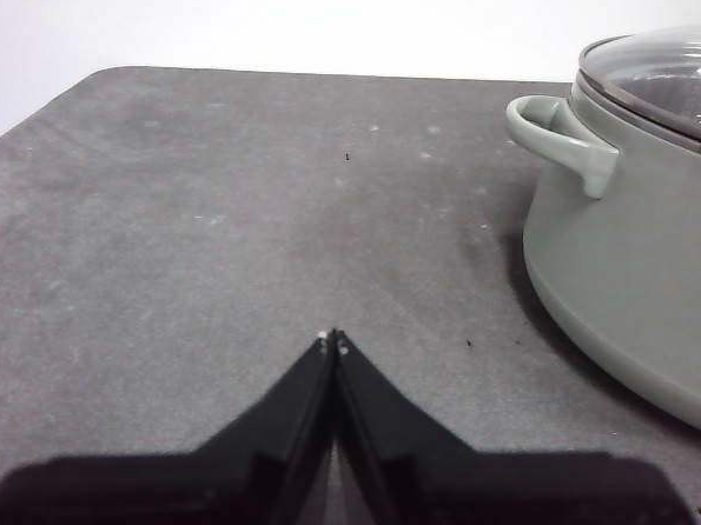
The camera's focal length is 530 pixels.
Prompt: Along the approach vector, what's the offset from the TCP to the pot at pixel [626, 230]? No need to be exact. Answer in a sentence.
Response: Along the gripper's pointing direction, the pot lies ahead of the fingertips by 4 inches.

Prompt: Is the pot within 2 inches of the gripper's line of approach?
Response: no

